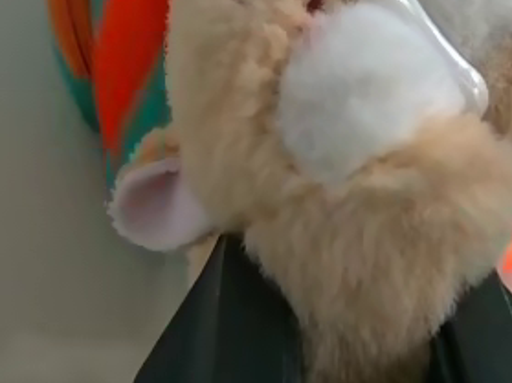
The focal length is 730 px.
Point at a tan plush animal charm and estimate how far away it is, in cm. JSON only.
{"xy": [386, 57], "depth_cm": 7.0}
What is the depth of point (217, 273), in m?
0.07
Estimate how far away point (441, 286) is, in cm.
6.6
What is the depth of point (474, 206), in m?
0.07
